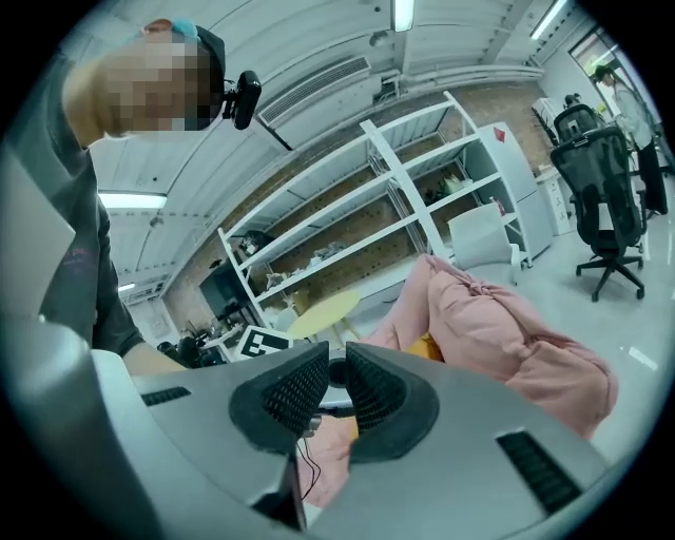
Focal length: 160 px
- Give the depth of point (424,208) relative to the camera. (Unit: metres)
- 1.220 metres
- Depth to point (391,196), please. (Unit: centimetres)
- 177.9 centimetres
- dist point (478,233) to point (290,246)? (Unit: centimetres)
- 206.4 centimetres
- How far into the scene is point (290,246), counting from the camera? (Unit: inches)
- 82.9 inches
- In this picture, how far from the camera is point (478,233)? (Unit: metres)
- 1.003 metres
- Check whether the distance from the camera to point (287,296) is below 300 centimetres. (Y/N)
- Y
